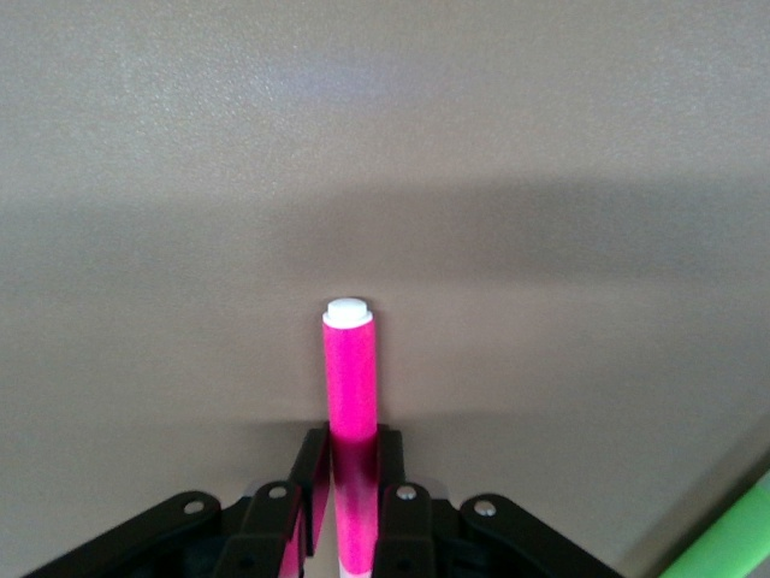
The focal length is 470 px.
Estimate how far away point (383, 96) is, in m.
0.132
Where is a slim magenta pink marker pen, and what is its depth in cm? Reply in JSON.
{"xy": [349, 322], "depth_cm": 13.8}
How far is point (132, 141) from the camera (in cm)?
13.8
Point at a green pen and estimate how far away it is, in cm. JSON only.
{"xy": [734, 547], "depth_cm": 15.9}
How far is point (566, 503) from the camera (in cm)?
16.8
